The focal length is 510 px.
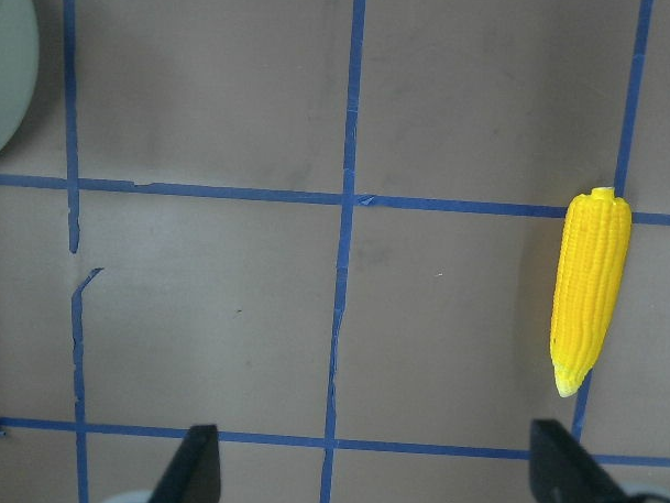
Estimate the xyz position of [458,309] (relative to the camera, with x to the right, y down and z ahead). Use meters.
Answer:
(0.114, 0.054, 0.472)

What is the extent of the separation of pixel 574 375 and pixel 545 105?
0.236 m

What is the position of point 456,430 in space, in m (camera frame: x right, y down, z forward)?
(0.117, 0.174, 0.497)

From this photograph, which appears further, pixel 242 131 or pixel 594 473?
pixel 242 131

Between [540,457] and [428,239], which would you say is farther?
[428,239]

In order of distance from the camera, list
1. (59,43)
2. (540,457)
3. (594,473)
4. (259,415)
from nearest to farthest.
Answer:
(594,473) < (540,457) < (59,43) < (259,415)

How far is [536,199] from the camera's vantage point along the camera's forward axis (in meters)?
0.451

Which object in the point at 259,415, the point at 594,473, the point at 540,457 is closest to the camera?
the point at 594,473

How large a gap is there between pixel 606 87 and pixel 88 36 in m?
0.438

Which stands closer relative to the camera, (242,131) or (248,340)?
(242,131)

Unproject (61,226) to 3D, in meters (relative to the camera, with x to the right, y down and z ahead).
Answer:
(-0.247, -0.023, 0.459)

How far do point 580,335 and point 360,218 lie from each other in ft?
0.693

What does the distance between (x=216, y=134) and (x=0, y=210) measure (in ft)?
0.685

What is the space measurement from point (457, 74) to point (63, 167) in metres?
0.351

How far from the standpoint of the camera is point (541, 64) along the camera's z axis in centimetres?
42.8

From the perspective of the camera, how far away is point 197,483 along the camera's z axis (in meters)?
0.124

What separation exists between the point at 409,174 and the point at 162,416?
330mm

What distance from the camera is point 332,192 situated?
451 mm

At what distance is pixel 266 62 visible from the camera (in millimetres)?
429

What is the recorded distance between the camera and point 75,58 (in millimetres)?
430

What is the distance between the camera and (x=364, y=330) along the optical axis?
1.564 feet

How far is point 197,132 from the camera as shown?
1.448 ft

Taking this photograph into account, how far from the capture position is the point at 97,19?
1.389 ft
